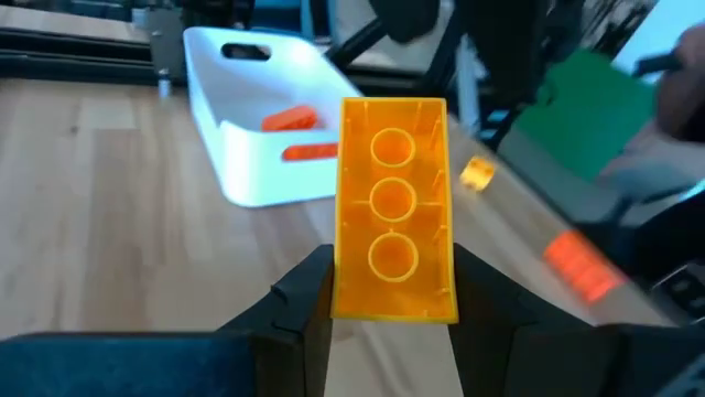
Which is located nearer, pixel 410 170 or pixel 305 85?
pixel 410 170

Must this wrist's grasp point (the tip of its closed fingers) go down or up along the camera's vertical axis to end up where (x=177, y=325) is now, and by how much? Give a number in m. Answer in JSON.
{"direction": "down", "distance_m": 0.058}

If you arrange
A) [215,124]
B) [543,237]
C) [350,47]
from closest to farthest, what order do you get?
1. [215,124]
2. [543,237]
3. [350,47]

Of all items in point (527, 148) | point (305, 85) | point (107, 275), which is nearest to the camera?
point (107, 275)

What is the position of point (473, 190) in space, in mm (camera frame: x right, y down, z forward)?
(145, -14, 440)

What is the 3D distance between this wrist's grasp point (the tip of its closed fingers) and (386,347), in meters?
0.164

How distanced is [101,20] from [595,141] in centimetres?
280.6

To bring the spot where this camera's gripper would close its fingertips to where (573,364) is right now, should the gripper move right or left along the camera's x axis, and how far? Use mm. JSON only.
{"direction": "right", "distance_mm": 20}

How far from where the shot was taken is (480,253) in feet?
1.162

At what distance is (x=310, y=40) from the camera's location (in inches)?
17.50

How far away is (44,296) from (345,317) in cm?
22.2

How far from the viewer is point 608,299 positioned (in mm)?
358

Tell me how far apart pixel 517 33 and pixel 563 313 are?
0.104 metres

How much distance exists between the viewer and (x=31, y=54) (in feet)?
1.198

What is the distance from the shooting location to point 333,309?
0.092m

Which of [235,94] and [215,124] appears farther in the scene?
[235,94]

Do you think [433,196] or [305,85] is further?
[305,85]

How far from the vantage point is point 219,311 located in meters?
0.236

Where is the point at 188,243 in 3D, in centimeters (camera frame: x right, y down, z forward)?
(-12.5, 3.1, 26.8)

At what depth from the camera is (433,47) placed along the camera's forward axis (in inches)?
23.09

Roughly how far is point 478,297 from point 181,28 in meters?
0.500

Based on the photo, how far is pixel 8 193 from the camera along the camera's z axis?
0.256m

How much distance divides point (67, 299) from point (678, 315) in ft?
1.705

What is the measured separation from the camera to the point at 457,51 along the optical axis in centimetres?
56.7

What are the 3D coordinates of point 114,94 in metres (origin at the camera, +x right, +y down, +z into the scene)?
(-0.258, -0.115, 0.378)

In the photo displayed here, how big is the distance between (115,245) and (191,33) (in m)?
0.228

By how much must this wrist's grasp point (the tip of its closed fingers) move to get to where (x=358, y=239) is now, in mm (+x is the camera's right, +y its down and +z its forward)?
(-9, -9, -11)
